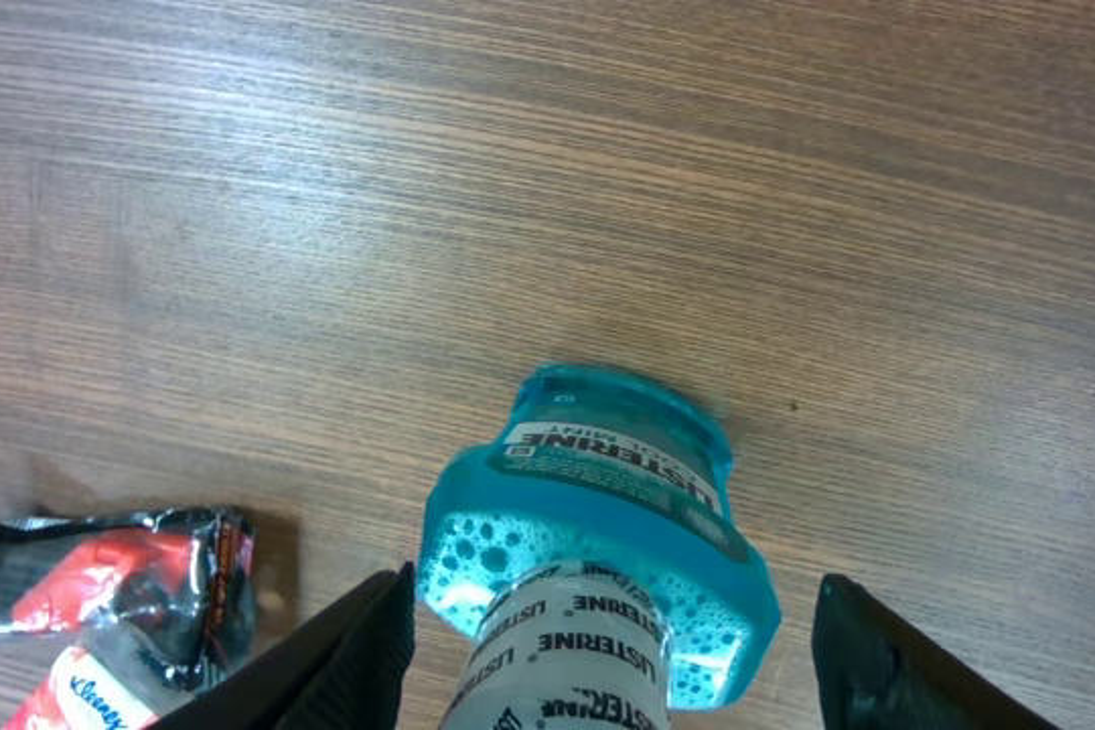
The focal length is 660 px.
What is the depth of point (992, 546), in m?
0.252
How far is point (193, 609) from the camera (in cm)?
26.3
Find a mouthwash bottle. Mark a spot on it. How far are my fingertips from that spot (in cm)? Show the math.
Where the fingertips would meet: pixel (608, 604), depth: about 9.5 cm
Mouthwash bottle: pixel (591, 568), depth: about 11.5 cm
Ahead = object depth - fingertip depth = 11.5 - 9.5 = 2.0 cm
Right of the fingertips: about -0.3 cm
Down from the fingertips: about 0.1 cm
Straight-line distance = sqrt(ahead^2 + right^2 + down^2) = sqrt(2.0^2 + (-0.3)^2 + 0.1^2) = 2.0 cm
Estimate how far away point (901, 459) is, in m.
0.248
